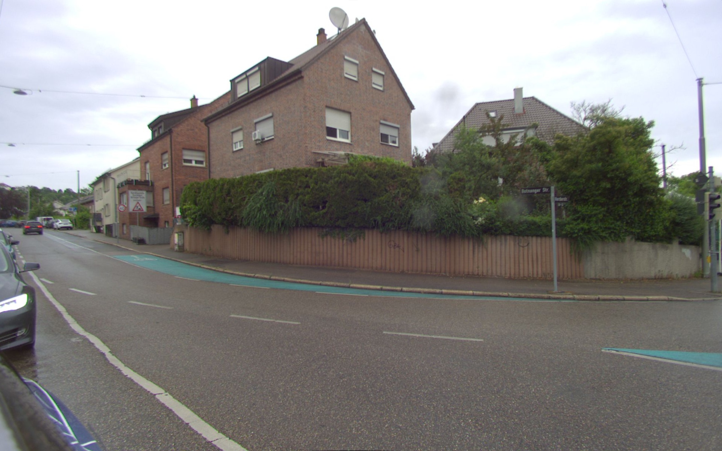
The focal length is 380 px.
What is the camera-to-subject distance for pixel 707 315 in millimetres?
7831

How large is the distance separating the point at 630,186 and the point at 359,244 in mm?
10050

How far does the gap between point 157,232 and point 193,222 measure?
10.6m

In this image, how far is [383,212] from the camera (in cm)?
1425

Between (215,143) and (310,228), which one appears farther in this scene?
(215,143)

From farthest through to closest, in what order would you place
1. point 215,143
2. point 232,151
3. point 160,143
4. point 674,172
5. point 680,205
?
point 160,143 → point 215,143 → point 232,151 → point 680,205 → point 674,172

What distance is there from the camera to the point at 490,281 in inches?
502

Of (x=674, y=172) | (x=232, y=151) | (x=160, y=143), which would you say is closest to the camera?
(x=674, y=172)

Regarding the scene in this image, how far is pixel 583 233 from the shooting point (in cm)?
1394

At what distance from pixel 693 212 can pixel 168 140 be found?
3296 cm

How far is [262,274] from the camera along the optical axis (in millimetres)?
13661

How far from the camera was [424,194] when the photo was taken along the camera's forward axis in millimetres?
14177

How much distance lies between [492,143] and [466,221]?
16431 mm

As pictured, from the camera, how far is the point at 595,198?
1379 cm

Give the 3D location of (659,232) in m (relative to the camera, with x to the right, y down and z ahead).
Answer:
(12.18, 0.30, 15.00)

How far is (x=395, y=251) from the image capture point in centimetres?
1460

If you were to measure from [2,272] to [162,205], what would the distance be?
28806 millimetres

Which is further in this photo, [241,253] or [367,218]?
[241,253]

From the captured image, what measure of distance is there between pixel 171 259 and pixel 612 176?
19644 millimetres

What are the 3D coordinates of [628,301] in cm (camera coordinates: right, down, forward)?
(710, 194, 975)

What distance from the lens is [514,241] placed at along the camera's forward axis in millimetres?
14217

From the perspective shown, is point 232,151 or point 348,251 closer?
point 348,251

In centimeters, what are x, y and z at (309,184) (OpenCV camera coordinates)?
(-185, -157, 1517)
